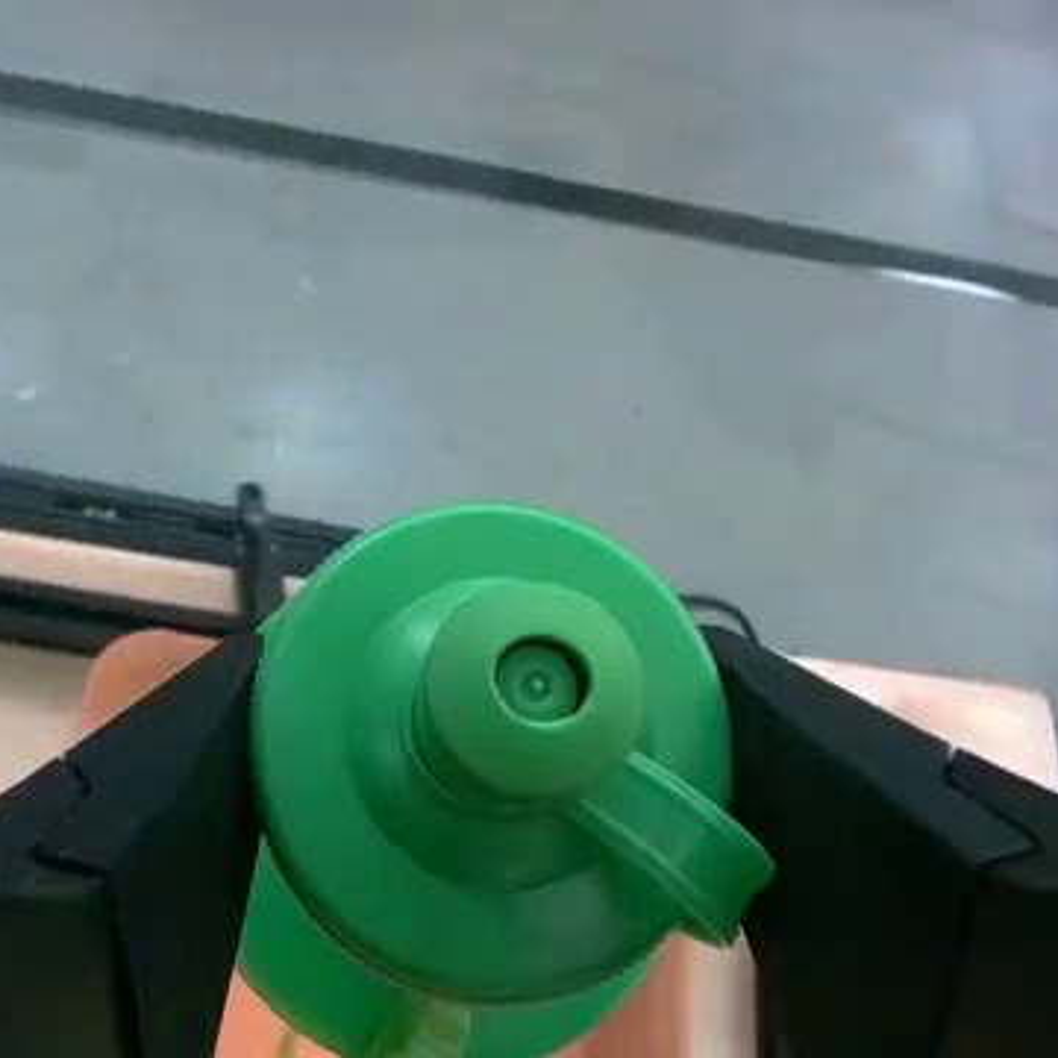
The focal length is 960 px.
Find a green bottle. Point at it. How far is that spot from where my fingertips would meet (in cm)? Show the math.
Where the fingertips would meet: at (500, 686), depth ≈ 10.9 cm
Green bottle: at (492, 733), depth ≈ 7.5 cm
Forward = object depth − fingertip depth = 7.5 − 10.9 = -3.4 cm
Right of the fingertips ≈ -0.4 cm
Down from the fingertips ≈ -0.2 cm
Straight-line distance = √(forward² + right² + down²) = √((-3.4)² + (-0.4)² + (-0.2)²) = 3.4 cm
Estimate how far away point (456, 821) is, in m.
0.081
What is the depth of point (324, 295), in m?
1.485
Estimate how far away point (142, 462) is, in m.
1.325
